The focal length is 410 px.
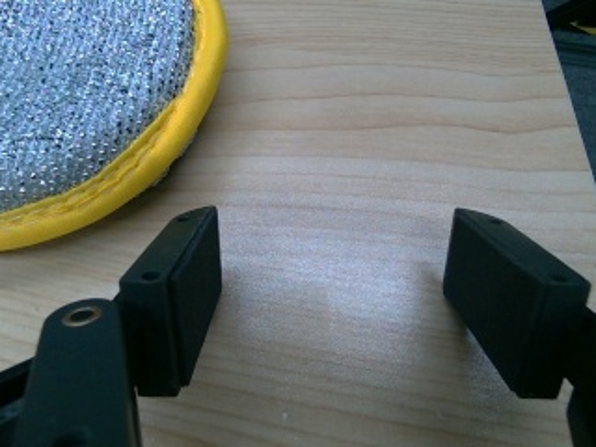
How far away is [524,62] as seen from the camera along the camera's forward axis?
0.150 meters

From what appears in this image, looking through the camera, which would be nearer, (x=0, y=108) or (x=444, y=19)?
(x=0, y=108)

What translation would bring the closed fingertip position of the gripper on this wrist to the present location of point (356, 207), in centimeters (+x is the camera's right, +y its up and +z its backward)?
(0.8, 1.1, -1.0)

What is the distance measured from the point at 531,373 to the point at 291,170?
8.4 centimetres

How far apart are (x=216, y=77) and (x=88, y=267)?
0.065m

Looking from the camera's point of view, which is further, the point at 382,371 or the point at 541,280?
the point at 382,371

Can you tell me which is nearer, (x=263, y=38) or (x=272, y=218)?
(x=272, y=218)

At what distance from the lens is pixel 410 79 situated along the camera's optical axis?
0.478 ft

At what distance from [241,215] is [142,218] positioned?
30 millimetres

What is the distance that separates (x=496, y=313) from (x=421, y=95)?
91mm

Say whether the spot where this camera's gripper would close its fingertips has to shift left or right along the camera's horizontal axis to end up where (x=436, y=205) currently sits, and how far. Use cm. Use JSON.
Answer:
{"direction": "right", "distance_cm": 3.3}

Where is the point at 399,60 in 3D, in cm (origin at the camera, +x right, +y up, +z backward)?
(3.8, 6.1, -15.0)

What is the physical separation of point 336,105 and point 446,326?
0.081m

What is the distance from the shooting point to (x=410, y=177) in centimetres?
12.7

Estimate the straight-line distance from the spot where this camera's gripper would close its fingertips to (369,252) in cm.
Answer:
1.2

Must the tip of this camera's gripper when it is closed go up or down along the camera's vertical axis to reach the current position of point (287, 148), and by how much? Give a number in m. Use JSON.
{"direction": "up", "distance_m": 0.031}

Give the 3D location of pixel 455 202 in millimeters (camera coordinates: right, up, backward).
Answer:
(48, 7, -123)

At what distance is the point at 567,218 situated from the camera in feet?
0.394

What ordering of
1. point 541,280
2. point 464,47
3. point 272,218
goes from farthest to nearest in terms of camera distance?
point 464,47 → point 272,218 → point 541,280

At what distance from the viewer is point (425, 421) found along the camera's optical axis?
0.317 feet

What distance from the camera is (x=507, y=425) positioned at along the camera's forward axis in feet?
0.316

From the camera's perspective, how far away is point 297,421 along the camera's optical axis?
97 millimetres

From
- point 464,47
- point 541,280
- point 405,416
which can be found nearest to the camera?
point 541,280

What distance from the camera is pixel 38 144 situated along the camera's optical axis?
10.4 centimetres

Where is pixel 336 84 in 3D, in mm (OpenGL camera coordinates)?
(14, 50, -145)

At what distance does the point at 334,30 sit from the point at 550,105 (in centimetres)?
8.4

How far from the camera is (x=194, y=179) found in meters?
0.127
